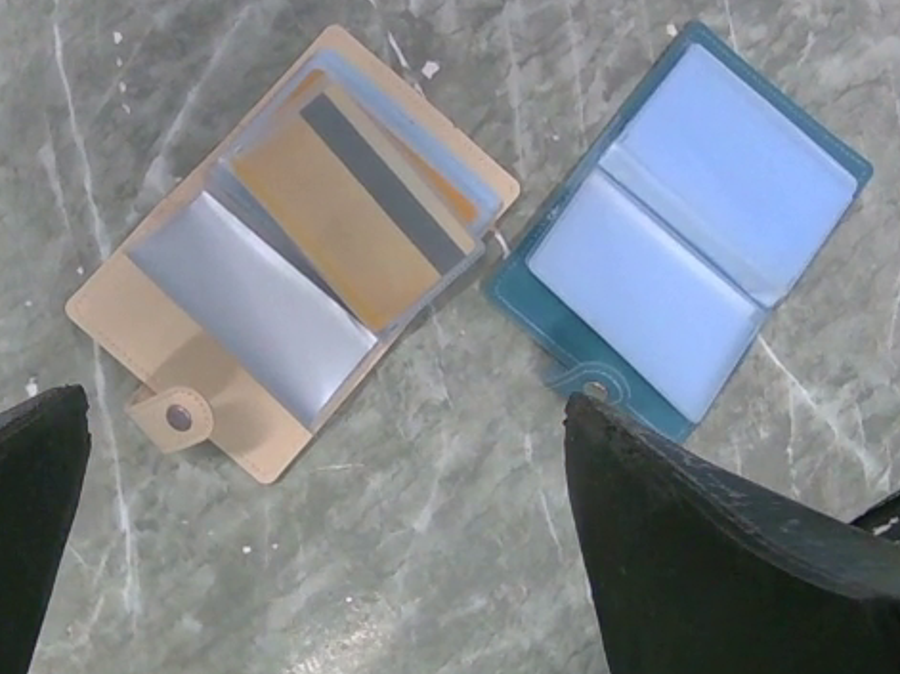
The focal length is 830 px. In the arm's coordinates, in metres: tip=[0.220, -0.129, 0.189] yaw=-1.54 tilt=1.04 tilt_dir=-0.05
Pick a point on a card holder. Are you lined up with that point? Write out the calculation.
Card holder: at (683, 228)
Spot straight below the gripper: (281, 419)
Error right in the image ≈ 0.165 m
Error up in the image ≈ 0.081 m
Image right, in the arm's axes = (cos(yaw), sin(yaw)) = (cos(-1.54), sin(-1.54)) = (0.031, -1.000)
Image up, in the arm's axes = (-sin(yaw), cos(yaw)) = (1.000, 0.031)
Move = error right × image right + error up × image up = 0.165 × (0.031, -1.000) + 0.081 × (1.000, 0.031) = (0.086, -0.162) m
Goal = tip + move = (0.220, -0.129) + (0.086, -0.162) = (0.306, -0.291) m
Length of the move = √(0.086² + (-0.162)²) = 0.183 m
Lined up (within 0.02 m)? 0.183 ≥ 0.02, so no
